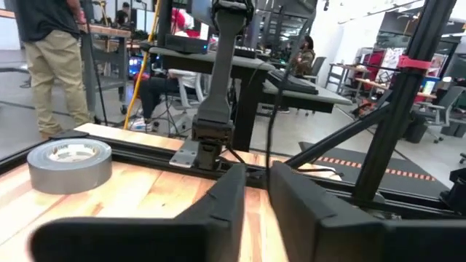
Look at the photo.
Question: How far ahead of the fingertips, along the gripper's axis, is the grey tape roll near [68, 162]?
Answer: Around 28 centimeters to go.

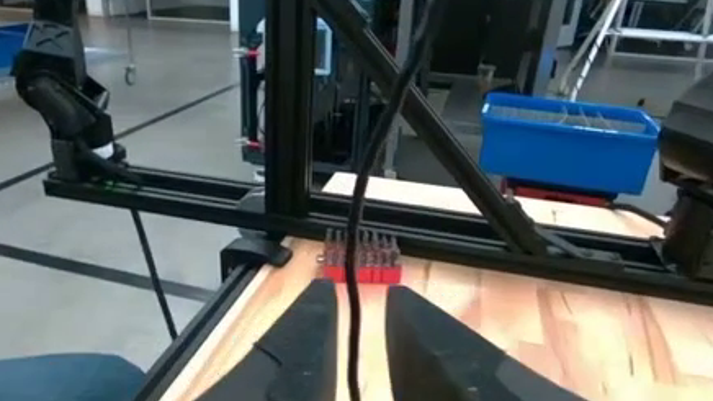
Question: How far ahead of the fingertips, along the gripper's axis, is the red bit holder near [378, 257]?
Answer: Around 31 centimeters to go.

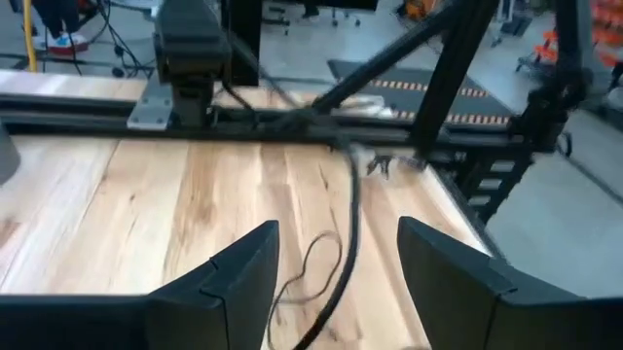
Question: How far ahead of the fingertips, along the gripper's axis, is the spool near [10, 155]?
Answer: Around 24 centimeters to go.

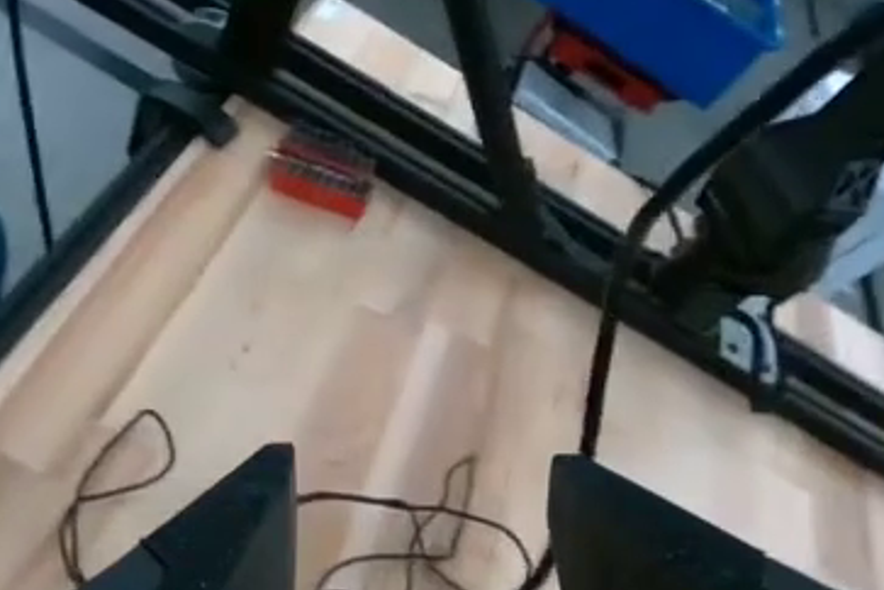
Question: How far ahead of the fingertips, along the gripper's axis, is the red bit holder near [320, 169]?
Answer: Around 42 centimeters to go.

